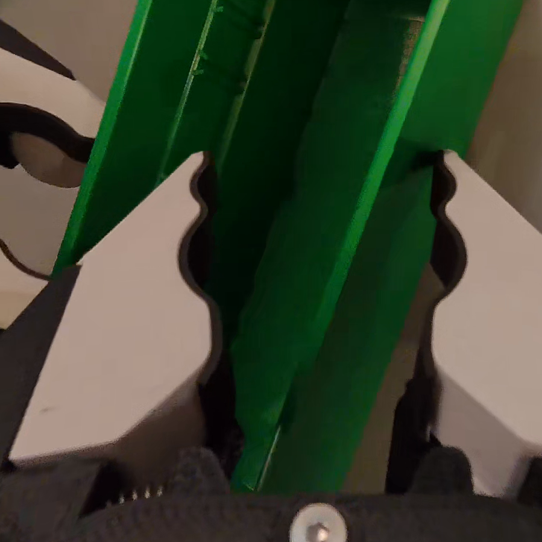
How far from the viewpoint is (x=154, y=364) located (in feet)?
0.25

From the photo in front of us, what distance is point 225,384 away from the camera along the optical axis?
0.269ft

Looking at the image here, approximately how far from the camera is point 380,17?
203 millimetres

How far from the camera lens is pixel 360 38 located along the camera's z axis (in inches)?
8.23

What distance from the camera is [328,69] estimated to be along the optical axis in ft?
0.72

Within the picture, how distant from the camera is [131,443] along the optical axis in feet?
0.23

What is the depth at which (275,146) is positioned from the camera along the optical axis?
0.22m

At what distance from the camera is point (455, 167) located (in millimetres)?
114
